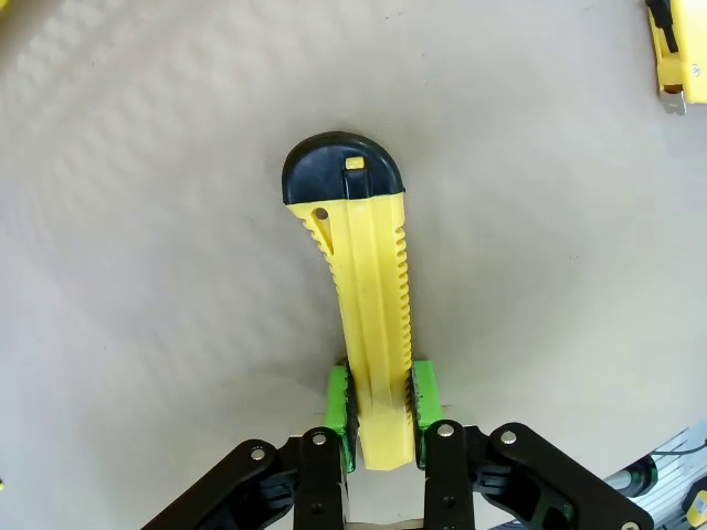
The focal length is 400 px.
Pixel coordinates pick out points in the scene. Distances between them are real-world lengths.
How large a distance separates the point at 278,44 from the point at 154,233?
8.4cm

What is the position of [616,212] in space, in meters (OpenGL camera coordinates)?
(0.100, 0.021, -0.127)

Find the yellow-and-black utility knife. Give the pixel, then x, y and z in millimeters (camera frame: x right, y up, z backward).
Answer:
(370,299), at (6, -10, -124)

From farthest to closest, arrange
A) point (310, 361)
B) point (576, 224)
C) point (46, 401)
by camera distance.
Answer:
point (46, 401) → point (310, 361) → point (576, 224)

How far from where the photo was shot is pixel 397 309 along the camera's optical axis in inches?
4.96

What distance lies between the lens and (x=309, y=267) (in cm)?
14.2

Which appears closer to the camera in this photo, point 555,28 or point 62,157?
point 555,28

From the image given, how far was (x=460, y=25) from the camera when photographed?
110mm

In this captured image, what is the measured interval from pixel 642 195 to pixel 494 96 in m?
0.072

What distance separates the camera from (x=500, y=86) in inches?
4.57

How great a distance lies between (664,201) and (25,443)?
41.1 centimetres

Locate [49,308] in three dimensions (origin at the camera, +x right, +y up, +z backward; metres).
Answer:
(-0.151, -0.020, -0.159)

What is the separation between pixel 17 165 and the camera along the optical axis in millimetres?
133

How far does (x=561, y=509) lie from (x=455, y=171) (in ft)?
0.345

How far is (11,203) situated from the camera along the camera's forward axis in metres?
0.140

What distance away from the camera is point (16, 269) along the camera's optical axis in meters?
0.153

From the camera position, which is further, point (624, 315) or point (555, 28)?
point (624, 315)

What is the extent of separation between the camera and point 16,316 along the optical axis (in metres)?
0.163
